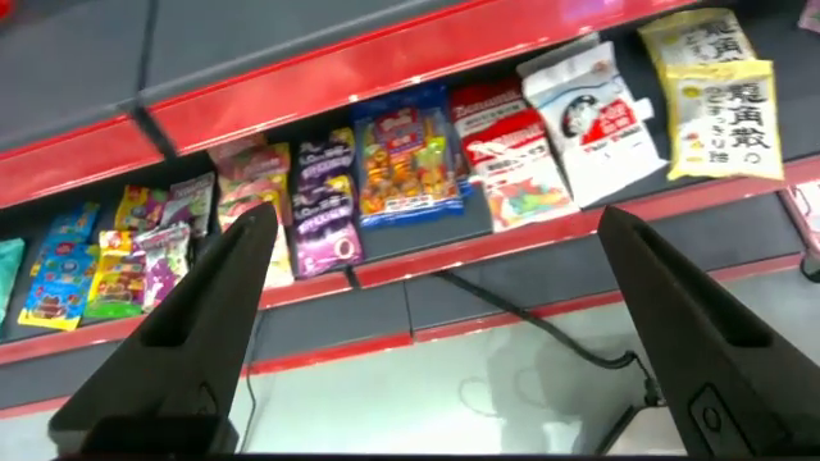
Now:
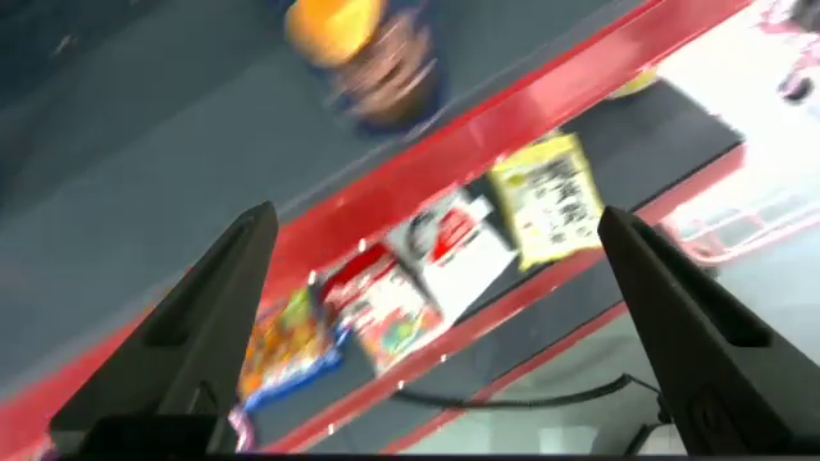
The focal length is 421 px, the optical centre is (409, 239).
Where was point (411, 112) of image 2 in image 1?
out of view
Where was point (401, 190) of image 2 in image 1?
out of view
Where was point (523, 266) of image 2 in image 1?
[671, 176]
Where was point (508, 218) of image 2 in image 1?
[671, 126]
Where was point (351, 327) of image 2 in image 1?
[480, 183]
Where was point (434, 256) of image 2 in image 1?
[584, 140]
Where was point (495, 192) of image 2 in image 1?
[666, 97]
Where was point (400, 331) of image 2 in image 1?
[528, 199]
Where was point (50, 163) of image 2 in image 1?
out of view
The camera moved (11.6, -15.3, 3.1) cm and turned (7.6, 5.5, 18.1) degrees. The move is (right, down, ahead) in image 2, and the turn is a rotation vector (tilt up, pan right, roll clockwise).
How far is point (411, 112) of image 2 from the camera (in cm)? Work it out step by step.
Match in image 1: out of view, so can't triangulate
Estimated depth ~ 23.0 cm
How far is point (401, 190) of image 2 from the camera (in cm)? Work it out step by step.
Match in image 1: out of view, so can't triangulate
Estimated depth ~ 25.2 cm
